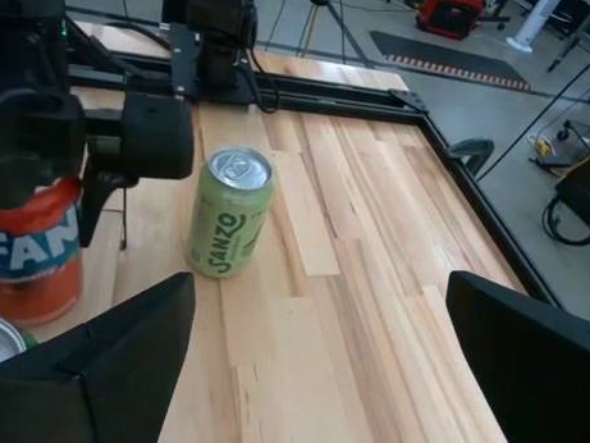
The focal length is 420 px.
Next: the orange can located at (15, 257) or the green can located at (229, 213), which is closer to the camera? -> The orange can is nearer.
